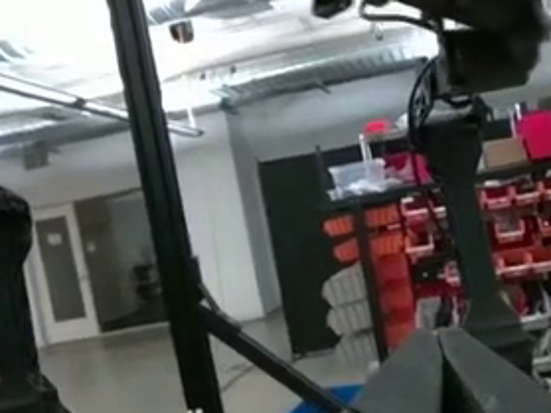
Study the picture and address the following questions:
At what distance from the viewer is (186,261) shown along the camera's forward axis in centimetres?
81.5

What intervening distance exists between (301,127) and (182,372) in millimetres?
4584

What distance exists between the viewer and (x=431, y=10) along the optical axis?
1.426 feet

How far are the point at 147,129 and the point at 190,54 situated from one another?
4240 millimetres

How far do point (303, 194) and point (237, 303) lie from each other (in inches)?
43.73

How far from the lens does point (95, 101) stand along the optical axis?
17.217 feet

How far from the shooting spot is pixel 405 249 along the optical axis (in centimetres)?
262.0

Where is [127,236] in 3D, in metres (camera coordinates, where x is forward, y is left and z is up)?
(5.507, 1.194, -0.254)

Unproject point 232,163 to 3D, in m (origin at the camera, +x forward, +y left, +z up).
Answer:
(5.426, 0.332, 0.353)

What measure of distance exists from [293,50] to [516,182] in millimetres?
2841

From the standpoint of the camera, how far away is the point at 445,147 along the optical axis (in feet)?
2.49

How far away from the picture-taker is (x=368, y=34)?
4.84 meters

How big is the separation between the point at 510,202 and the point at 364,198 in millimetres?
666

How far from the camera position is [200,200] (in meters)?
5.45

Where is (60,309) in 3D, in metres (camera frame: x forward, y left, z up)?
(5.482, 1.730, -0.851)

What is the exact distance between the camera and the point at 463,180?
0.76m

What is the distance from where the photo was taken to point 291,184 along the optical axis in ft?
16.02

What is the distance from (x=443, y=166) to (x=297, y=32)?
13.871 feet
